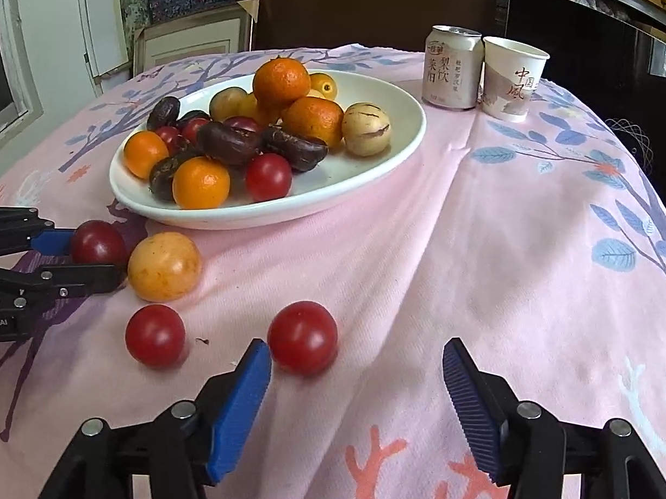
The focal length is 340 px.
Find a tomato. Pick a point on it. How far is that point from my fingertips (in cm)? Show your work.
Where the fingertips would meet: pixel (360, 352), depth: about 12.9 cm
Tomato: pixel (303, 334), depth: about 12.8 cm
Forward = object depth - fingertip depth = 12.8 - 12.9 = -0.1 cm
Right of the fingertips: about -2.3 cm
Down from the fingertips: about -0.7 cm
Distance = sqrt(forward^2 + right^2 + down^2) = sqrt((-0.1)^2 + (-2.3)^2 + (-0.7)^2) = 2.4 cm
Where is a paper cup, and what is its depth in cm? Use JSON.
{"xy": [514, 67], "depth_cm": 26.5}
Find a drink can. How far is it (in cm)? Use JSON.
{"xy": [454, 49], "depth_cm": 28.1}
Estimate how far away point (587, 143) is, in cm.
27.2
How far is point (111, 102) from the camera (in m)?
0.422
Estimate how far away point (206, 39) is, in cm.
98.8
